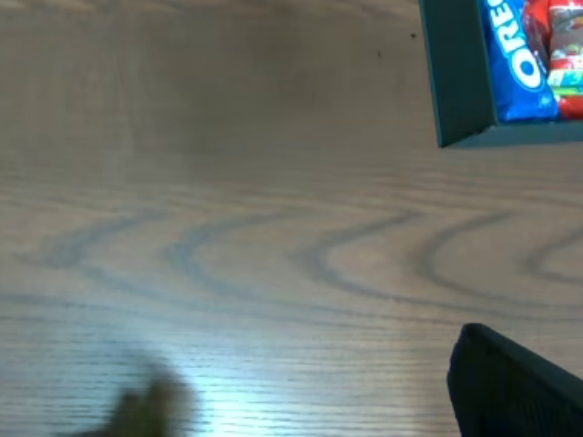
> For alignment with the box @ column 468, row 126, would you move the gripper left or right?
right
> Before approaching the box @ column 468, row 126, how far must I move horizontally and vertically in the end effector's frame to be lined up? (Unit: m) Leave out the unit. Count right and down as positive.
(0.200, 0.070)
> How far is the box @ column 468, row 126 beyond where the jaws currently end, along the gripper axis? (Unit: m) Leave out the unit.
0.303
